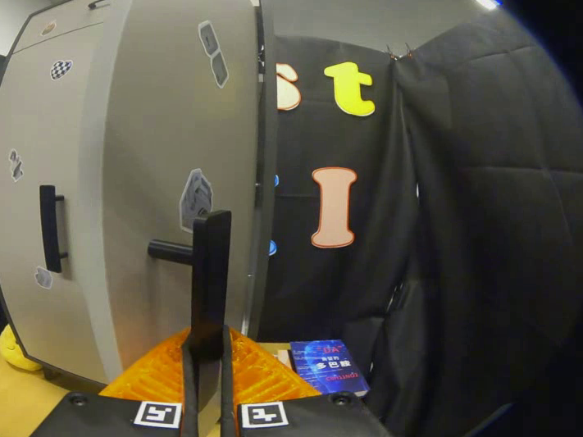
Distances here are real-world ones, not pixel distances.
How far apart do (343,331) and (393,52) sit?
1.272m

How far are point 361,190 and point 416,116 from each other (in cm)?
36.4

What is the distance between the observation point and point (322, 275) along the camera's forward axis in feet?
2.873

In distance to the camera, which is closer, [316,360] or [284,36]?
[316,360]

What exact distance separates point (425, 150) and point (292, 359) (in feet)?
2.582

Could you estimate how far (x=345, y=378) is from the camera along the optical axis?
51.5cm

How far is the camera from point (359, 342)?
905 millimetres

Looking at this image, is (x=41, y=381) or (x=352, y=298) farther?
(x=352, y=298)

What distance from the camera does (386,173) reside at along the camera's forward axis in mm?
863

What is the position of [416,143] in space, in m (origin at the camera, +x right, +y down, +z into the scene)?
(0.441, -0.275, 0.793)

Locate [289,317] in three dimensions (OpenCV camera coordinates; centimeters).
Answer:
(1.3, 39.0, 87.2)

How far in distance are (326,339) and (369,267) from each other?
34.1cm

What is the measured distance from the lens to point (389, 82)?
85.6 centimetres

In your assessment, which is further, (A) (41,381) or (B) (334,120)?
(B) (334,120)

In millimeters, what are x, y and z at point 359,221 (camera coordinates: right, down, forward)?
(233, 12, 873)

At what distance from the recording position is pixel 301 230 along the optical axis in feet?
2.792

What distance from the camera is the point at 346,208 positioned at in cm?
86.7

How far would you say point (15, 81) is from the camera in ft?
0.278

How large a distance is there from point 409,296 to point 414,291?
27 millimetres

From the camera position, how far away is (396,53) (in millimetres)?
848

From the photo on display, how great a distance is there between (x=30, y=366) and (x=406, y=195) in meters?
1.184
